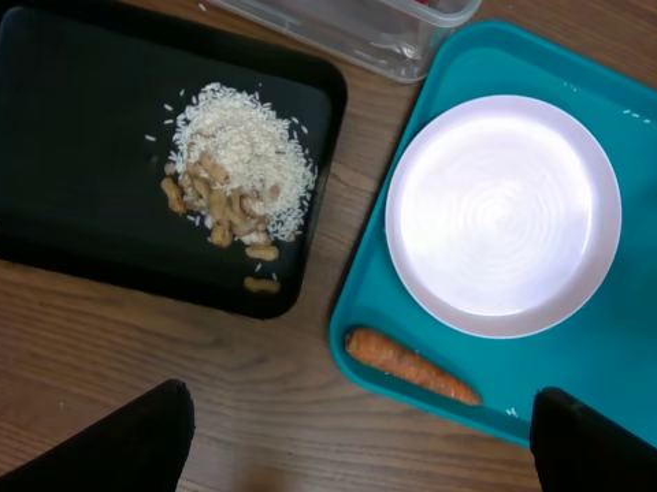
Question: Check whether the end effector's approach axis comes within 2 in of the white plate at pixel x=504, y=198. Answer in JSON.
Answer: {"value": false}

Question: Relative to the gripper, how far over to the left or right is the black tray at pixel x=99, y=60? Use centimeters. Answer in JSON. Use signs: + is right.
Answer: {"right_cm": -19.9}

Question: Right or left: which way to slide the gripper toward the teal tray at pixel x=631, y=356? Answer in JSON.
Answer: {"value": "right"}

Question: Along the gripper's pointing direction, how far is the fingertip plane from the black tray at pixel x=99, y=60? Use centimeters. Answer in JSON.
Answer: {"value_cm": 28.7}

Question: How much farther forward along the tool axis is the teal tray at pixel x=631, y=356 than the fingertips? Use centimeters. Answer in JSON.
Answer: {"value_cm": 23.0}

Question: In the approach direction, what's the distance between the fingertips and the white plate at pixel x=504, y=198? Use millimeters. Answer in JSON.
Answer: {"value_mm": 268}

